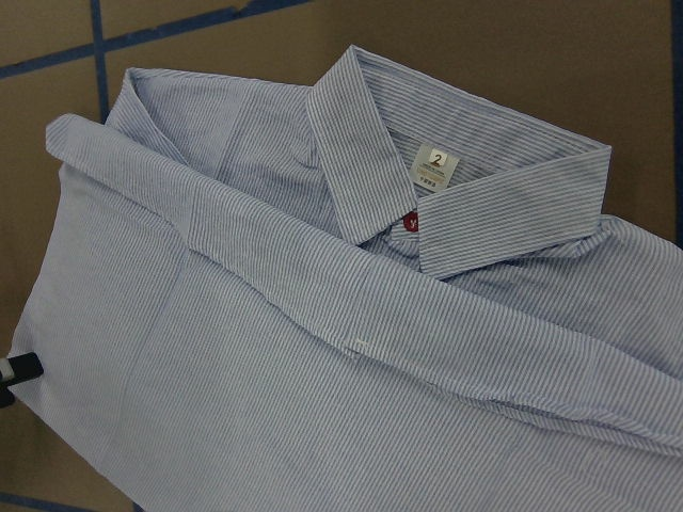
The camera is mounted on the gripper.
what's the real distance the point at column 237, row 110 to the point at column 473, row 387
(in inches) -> 9.2 inches
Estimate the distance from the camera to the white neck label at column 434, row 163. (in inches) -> 11.8 inches
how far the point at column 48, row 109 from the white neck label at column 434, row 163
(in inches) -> 12.6 inches
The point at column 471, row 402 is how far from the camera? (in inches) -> 11.4 inches
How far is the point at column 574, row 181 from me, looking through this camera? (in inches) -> 10.4 inches
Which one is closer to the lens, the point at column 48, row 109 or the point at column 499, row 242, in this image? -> The point at column 499, row 242
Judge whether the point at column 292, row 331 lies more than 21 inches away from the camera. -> No
